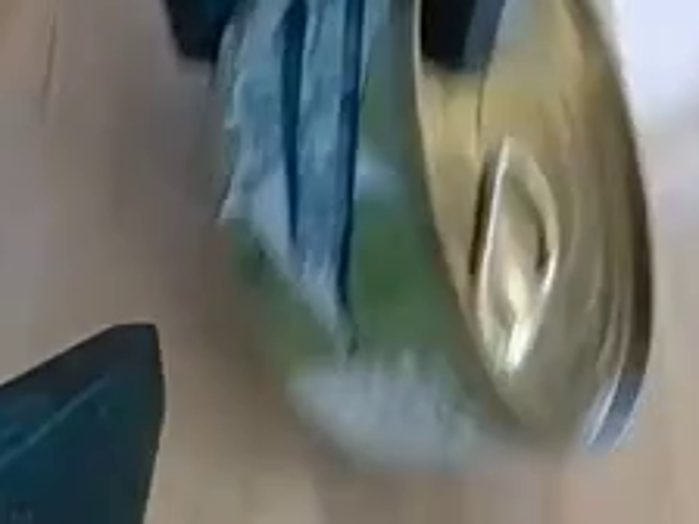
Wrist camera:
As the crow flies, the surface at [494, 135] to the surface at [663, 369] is four inches.
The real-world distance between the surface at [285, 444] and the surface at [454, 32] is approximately three inches.
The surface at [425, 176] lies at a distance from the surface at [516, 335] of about one inch.
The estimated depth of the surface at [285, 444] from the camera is seven inches.
